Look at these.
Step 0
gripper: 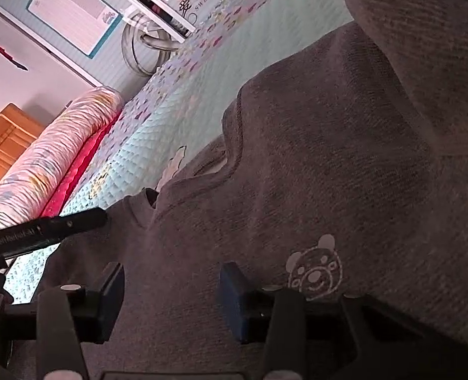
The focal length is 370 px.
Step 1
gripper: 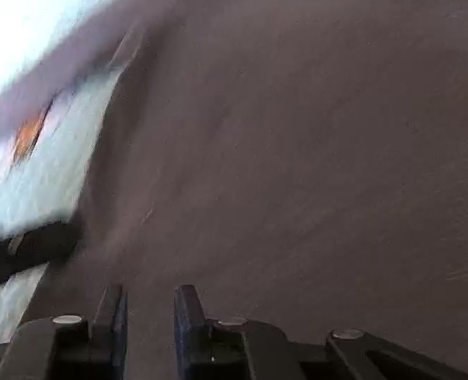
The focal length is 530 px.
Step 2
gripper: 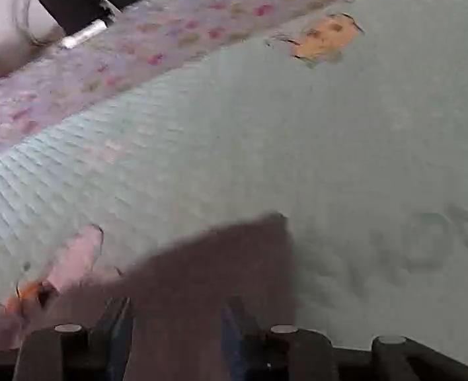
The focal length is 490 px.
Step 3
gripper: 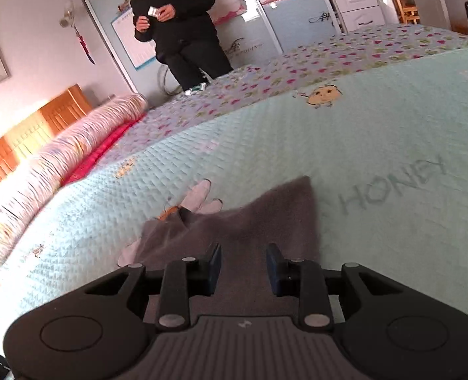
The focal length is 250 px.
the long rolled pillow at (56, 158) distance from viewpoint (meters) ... 0.9
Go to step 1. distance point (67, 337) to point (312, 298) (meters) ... 0.1
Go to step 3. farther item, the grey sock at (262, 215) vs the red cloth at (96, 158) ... red cloth
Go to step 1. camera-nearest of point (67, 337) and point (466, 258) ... point (67, 337)
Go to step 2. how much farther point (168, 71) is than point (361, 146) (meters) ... 0.3
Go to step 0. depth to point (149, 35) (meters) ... 2.2
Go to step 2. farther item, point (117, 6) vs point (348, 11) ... point (117, 6)
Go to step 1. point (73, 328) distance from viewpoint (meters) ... 0.1
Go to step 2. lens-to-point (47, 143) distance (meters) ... 0.6
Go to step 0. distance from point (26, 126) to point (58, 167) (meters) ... 0.6
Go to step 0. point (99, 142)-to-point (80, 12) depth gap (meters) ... 0.6
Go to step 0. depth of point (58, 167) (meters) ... 1.2
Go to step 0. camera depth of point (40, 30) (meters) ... 2.1
